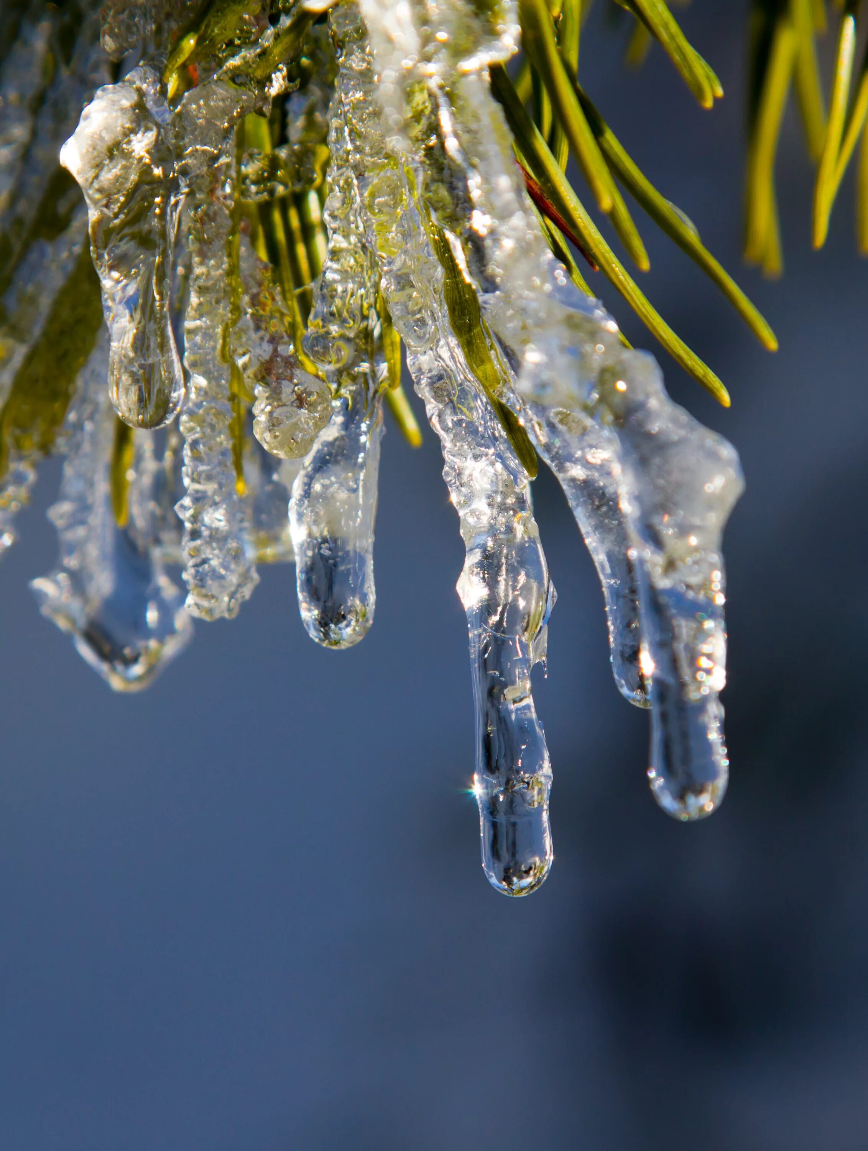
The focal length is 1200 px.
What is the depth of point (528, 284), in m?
0.075
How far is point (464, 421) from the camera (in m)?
0.091
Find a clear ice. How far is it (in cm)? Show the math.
Location: (350, 426)
Edge pixels: (336, 647), (341, 90)
Size in pixels = sqrt((341 - 336)^2 + (647 - 90)^2) = 557 px
Physical size: about 4.6 cm
Depth = focal length * physical size / size in pixels = 1200 * 4.6 / 557 = 9.9 cm
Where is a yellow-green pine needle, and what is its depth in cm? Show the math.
Location: (591, 233)
Edge pixels: (490, 69), (724, 405)
Size in pixels = sqrt((724 - 490)^2 + (405 - 69)^2) = 409 px
Physical size: about 3.2 cm
Depth = focal length * physical size / size in pixels = 1200 * 3.2 / 409 = 9.4 cm
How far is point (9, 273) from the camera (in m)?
0.110
